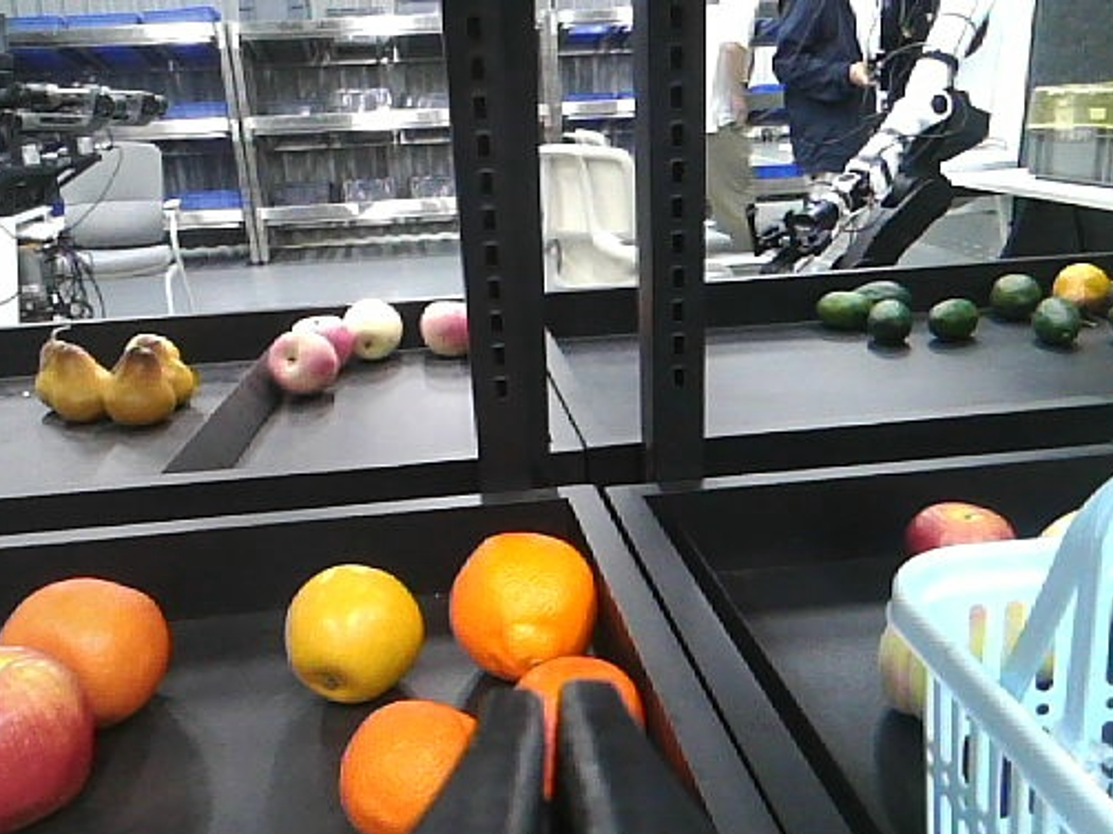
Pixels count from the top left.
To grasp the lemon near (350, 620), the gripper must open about 83 millimetres.
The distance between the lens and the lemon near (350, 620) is 654 millimetres.
